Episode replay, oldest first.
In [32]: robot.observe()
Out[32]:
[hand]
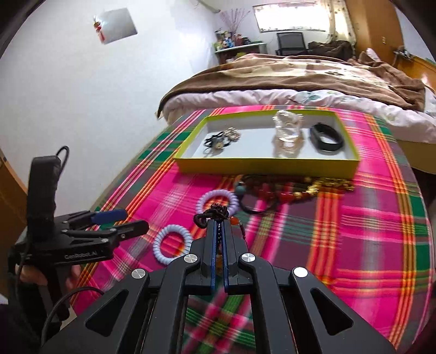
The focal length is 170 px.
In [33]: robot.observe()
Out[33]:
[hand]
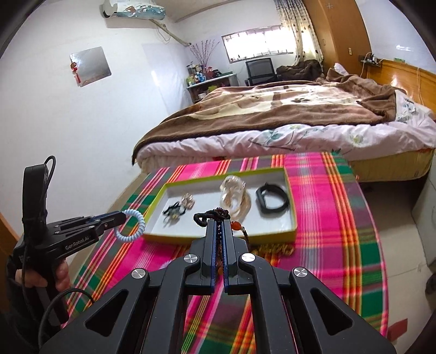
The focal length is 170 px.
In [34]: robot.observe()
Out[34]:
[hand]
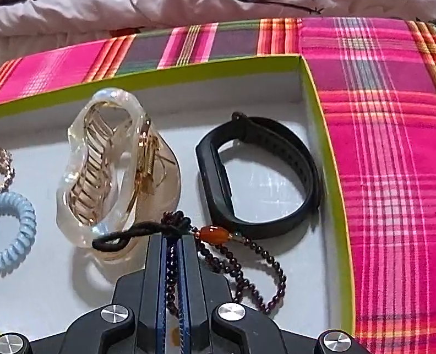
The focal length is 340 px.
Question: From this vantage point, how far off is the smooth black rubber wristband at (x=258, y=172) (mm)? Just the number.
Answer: 174

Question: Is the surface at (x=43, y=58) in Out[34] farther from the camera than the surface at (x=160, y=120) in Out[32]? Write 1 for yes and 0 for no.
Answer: 0

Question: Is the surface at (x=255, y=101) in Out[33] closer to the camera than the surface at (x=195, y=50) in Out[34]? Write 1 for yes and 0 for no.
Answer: 0

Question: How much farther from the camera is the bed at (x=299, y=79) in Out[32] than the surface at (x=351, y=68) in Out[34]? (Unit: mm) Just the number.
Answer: 442

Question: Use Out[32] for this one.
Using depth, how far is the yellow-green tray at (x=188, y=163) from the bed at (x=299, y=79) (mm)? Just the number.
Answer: 787

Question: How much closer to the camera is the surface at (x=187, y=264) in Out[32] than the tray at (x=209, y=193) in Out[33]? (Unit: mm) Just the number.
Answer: 300

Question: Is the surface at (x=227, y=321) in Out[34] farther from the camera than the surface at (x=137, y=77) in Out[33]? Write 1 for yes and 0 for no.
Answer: 0

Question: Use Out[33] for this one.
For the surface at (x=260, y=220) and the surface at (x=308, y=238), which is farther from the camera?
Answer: surface at (x=260, y=220)

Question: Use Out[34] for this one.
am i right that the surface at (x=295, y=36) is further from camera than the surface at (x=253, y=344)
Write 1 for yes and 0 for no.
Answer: 1

